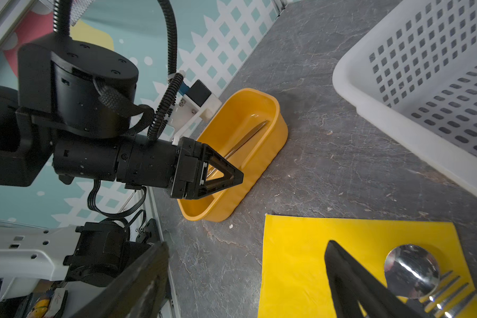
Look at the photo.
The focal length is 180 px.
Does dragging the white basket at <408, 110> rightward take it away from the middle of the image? yes
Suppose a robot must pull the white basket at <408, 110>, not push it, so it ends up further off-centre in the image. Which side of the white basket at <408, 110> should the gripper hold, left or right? right
